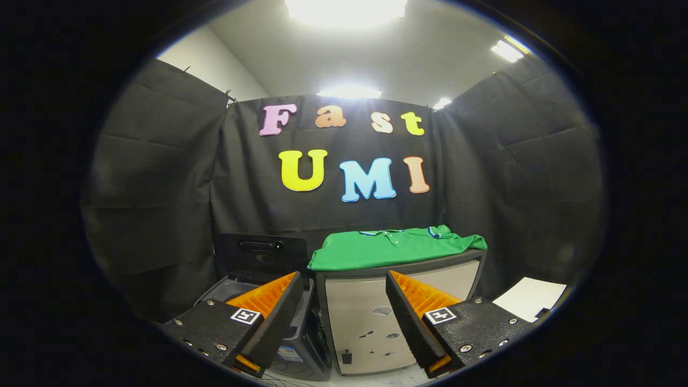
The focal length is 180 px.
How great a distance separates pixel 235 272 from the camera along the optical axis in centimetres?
51.8

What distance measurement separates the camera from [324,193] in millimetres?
1114

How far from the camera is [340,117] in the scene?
119.3 centimetres

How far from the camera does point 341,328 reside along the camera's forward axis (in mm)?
346

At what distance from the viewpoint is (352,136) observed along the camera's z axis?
1179mm

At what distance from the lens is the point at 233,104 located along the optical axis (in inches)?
39.49

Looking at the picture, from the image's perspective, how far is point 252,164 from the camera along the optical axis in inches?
39.65

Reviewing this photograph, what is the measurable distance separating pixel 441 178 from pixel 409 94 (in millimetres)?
2203

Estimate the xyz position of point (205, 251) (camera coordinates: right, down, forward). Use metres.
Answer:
(-0.821, 0.336, 0.715)

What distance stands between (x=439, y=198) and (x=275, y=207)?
1.107m

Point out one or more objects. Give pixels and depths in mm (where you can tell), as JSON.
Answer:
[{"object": "striped collar", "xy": [369, 233], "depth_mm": 557}, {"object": "black cloth wall", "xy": [161, 215]}, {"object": "dark grey top-loading washing machine", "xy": [301, 344]}, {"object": "recessed handle", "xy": [260, 255], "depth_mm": 539}]

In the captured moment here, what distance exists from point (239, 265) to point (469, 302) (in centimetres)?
69.8

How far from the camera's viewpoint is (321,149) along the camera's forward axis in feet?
3.777

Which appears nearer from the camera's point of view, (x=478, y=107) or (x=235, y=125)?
(x=478, y=107)

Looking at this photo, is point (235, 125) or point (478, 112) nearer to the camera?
point (478, 112)

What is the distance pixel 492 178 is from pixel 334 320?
1.120 metres

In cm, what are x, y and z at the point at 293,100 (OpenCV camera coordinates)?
(-44.4, -92.9, 115.0)

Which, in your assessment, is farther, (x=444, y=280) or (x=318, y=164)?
(x=318, y=164)
